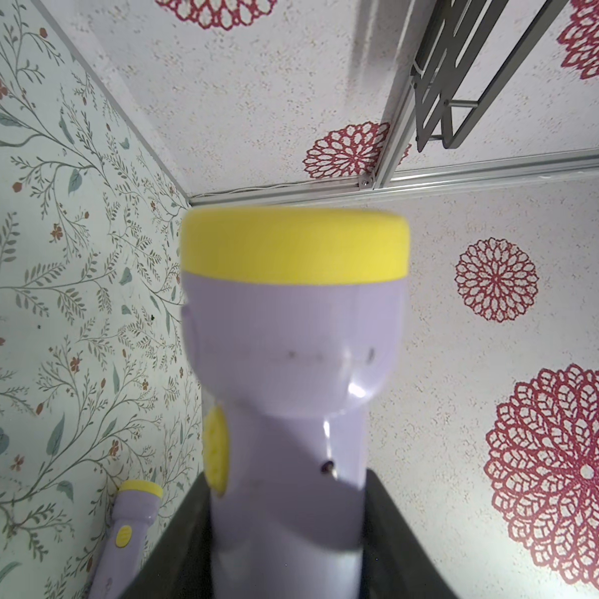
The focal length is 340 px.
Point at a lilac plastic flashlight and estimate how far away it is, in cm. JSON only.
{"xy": [139, 493], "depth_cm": 33.9}
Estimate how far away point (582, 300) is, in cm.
72.1
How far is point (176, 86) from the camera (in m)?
0.450
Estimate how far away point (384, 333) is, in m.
0.066
